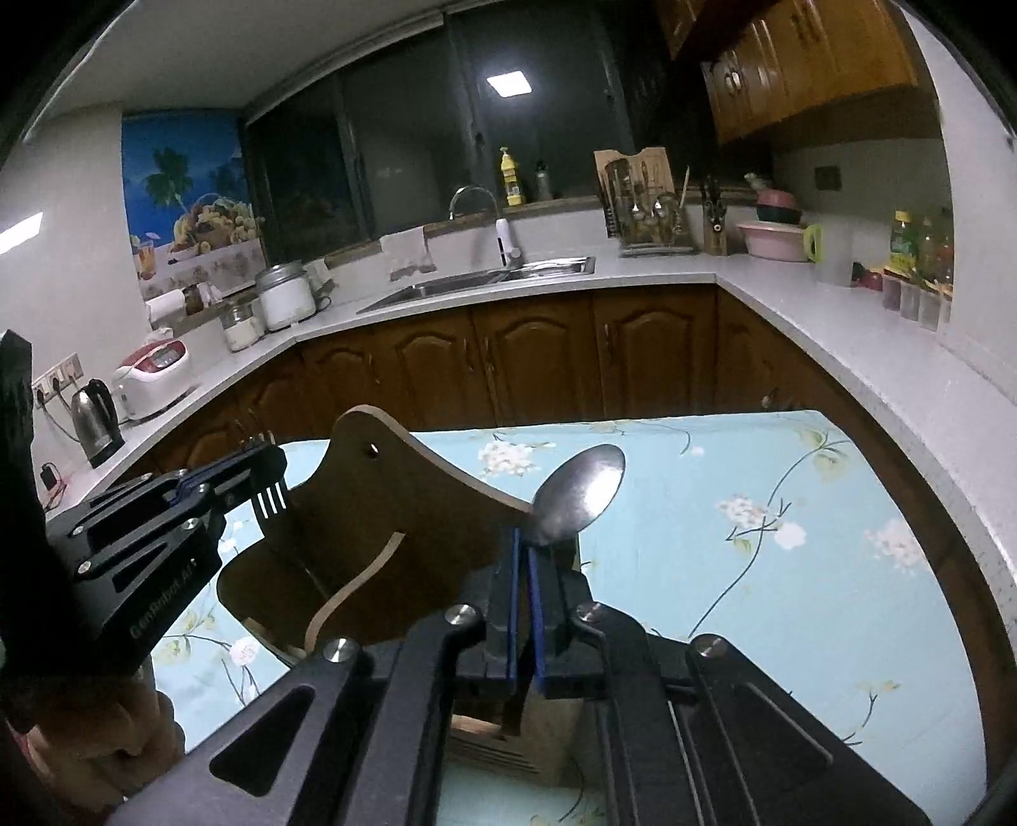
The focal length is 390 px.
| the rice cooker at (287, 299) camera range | 1478 millimetres |
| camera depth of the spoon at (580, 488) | 112 millimetres |
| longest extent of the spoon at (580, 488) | 38 millimetres |
